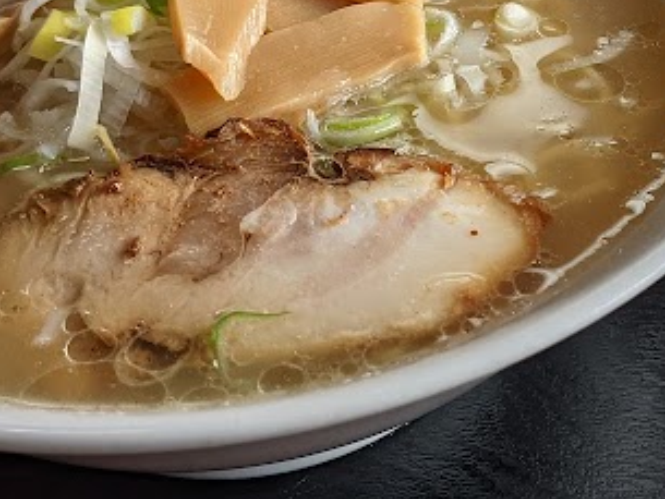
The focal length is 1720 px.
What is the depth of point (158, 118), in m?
0.357
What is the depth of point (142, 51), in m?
0.358
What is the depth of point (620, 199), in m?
0.344
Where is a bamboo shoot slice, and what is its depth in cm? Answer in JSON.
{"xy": [310, 66], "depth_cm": 35.6}
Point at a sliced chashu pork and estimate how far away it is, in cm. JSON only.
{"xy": [267, 247], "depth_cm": 32.1}
